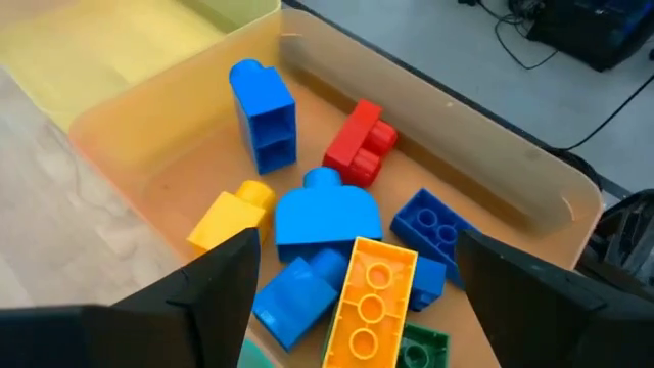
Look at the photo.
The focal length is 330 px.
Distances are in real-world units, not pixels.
Can you estimate how far the point at (64, 223) is from the point at (7, 89)?
=> 16 centimetres
Please tell me the depth of the point at (7, 89) as seen from the camera.
=> 28 centimetres
If I'm looking through this camera, how far away is the point at (64, 223)?
=> 22 centimetres
